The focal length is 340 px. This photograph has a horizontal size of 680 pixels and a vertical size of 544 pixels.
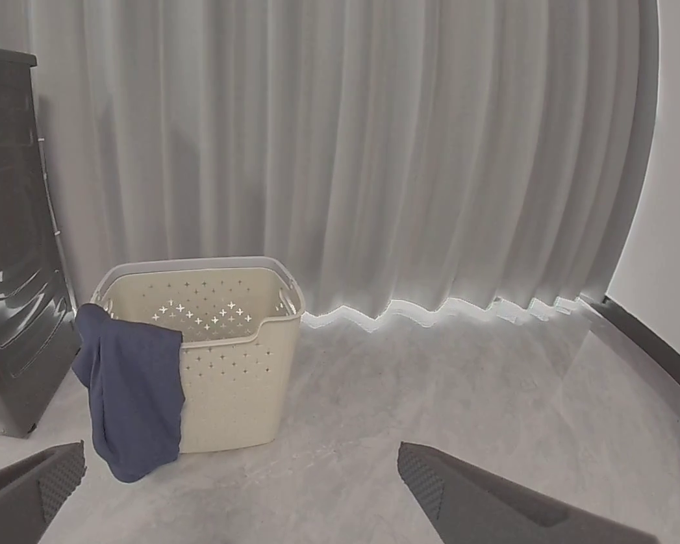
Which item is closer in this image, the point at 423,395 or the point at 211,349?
the point at 211,349

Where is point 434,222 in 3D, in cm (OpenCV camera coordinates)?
(32.5, -16.5, 118.4)

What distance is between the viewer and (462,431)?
0.832 m

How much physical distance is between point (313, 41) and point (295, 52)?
71 mm

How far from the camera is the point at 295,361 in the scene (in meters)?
0.973

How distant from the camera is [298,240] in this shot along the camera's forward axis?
3.452 feet

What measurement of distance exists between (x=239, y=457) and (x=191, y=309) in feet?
1.159

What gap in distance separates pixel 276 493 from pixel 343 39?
3.559 feet

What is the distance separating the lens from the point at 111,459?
1.427 ft

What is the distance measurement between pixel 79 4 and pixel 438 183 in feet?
3.982

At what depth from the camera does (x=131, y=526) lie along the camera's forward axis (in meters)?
0.439

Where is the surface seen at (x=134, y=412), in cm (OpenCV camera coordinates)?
(-31.3, 22.9, 43.9)

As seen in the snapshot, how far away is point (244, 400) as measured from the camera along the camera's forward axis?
59.3 centimetres

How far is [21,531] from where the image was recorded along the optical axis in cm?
4.3

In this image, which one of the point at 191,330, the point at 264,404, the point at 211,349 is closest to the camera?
the point at 211,349

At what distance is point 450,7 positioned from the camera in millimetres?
864

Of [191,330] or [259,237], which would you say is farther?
[259,237]

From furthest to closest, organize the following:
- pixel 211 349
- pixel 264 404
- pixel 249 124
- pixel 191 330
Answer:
pixel 249 124 > pixel 191 330 > pixel 264 404 > pixel 211 349

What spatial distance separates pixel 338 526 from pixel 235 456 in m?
0.258

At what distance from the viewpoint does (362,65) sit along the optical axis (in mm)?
851

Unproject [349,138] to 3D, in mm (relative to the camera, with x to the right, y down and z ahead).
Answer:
(39, -371, 932)

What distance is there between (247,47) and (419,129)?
20.68 inches
